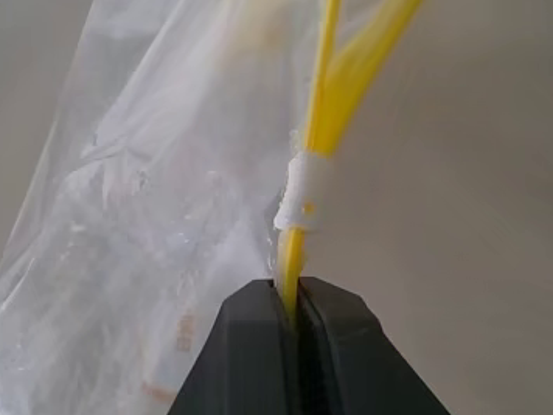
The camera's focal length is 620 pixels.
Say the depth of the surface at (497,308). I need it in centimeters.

12.9

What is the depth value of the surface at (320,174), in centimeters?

10.2

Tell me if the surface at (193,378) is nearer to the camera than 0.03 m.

No

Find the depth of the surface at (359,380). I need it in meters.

0.068

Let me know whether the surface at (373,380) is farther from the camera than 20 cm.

No

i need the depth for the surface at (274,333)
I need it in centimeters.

7.4

